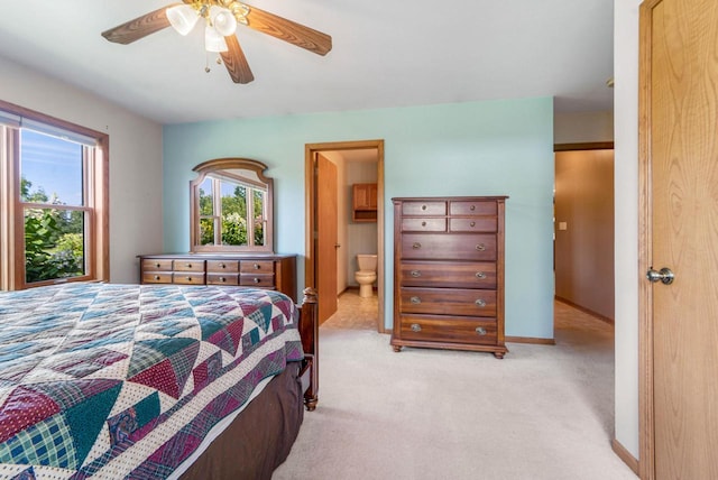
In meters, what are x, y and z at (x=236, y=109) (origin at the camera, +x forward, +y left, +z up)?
(3.38, 1.29, 1.37)

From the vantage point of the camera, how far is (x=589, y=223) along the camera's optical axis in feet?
13.6

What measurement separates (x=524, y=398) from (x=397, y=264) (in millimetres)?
1323

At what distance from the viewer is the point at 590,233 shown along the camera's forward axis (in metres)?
4.12

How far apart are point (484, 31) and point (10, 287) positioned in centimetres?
382

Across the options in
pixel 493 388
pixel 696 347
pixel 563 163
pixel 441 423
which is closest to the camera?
pixel 696 347

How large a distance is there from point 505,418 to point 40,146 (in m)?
3.96

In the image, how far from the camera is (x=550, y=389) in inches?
86.3

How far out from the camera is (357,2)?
1803mm

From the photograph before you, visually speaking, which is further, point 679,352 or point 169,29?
point 169,29

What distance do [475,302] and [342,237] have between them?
3238 mm

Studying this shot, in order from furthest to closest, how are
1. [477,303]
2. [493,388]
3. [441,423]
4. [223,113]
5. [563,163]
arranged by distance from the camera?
[563,163] > [223,113] > [477,303] > [493,388] > [441,423]

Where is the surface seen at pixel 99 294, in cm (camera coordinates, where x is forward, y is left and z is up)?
(165, 133, -28)

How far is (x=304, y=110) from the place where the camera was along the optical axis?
3.43 meters

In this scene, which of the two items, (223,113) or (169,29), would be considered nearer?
(169,29)

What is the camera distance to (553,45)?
2.23 m

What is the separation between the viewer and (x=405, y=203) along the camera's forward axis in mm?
2795

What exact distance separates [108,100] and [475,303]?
3887 millimetres

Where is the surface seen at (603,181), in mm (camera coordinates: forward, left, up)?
(3883, -2940, 710)

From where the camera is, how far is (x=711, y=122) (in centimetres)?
108

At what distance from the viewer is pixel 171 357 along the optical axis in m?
0.91

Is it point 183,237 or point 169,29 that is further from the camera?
point 183,237

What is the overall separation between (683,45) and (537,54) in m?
1.32
